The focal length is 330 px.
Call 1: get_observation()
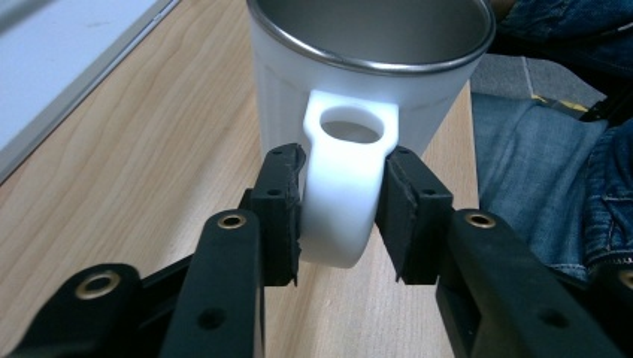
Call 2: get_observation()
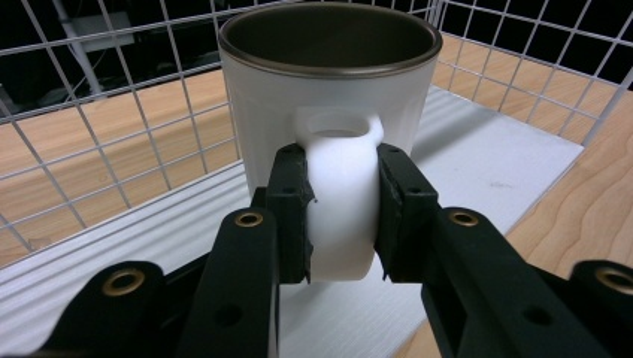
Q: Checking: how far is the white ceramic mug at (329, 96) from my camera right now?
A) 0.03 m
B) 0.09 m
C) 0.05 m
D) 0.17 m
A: B
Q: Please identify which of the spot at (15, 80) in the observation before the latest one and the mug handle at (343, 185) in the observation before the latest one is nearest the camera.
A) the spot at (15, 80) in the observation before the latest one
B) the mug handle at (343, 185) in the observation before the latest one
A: B
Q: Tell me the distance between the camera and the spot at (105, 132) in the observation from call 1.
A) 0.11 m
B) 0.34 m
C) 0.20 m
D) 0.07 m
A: C
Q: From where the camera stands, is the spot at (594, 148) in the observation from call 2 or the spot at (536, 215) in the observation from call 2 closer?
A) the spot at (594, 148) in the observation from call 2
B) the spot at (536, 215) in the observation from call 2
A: B
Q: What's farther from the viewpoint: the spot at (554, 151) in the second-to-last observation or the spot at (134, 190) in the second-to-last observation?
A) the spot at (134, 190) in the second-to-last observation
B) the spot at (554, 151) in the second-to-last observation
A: B
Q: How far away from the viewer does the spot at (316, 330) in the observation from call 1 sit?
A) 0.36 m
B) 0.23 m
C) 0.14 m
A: C
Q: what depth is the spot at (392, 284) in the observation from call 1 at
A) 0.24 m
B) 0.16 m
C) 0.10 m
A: B
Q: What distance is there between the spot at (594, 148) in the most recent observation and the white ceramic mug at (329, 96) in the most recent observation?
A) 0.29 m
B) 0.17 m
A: A
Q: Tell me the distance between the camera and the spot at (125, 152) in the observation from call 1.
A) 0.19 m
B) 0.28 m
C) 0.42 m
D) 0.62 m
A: A
